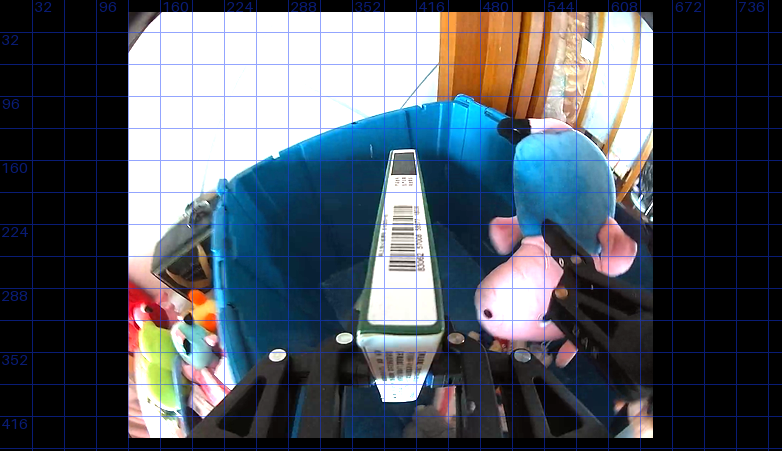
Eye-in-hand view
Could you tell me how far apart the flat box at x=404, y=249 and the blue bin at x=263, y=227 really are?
Estimated: 25.2 centimetres.
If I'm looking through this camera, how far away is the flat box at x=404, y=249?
8.0 centimetres, roughly.
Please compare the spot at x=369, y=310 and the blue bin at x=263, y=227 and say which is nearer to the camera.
Closer: the spot at x=369, y=310
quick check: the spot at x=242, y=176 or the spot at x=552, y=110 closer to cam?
Going with the spot at x=242, y=176.
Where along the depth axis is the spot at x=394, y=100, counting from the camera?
Maybe 53.6 centimetres.
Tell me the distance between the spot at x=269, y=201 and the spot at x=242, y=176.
5.7 centimetres or so.
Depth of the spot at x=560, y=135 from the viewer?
11.7 centimetres.
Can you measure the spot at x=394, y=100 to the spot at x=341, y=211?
Estimated: 37.8 centimetres.
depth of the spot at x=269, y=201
It's roughly 27.5 centimetres from the lens.
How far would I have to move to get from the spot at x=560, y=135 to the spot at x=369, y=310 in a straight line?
Straight line: 17.0 centimetres.
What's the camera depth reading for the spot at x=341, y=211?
35.6 centimetres from the camera.
